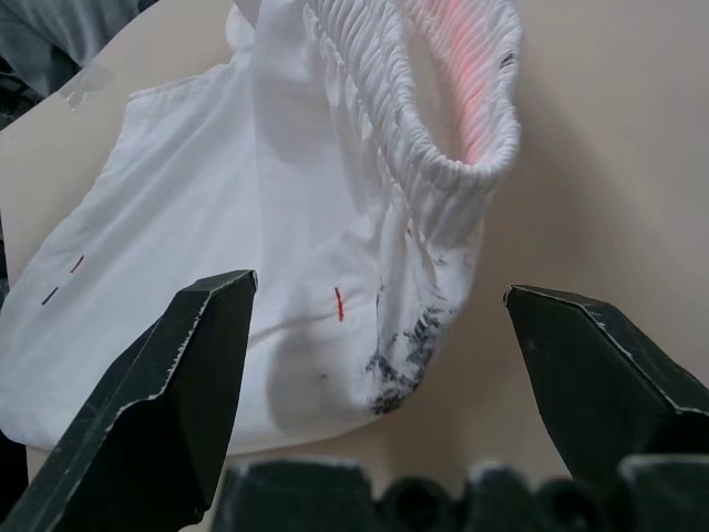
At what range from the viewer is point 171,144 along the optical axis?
0.289 m

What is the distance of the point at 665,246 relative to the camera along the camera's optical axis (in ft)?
0.426

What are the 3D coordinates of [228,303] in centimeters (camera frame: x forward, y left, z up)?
(7.9, 2.2, -0.7)

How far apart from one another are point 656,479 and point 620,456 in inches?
0.70

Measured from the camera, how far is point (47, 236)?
0.319m

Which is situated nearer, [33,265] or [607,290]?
[607,290]

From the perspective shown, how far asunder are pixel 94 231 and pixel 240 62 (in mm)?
145

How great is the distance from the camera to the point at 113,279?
0.250 meters

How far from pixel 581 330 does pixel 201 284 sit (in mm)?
70

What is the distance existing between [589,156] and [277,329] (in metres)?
0.124

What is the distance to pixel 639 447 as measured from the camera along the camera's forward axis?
62 millimetres

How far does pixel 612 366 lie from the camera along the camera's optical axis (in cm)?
6.6

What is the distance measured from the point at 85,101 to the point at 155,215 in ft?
0.976

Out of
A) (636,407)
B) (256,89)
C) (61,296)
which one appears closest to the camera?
(636,407)

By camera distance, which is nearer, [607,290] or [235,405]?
[235,405]

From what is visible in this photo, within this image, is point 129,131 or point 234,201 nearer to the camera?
point 234,201

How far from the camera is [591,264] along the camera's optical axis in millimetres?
133

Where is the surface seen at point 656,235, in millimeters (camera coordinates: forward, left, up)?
(133, -92, 8)

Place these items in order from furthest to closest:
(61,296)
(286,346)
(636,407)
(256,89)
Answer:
(61,296), (256,89), (286,346), (636,407)

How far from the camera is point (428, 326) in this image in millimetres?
85

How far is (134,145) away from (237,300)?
27.5cm

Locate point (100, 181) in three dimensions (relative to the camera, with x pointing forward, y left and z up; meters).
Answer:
(0.301, 0.174, 0.057)

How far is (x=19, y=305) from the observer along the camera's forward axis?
278 mm
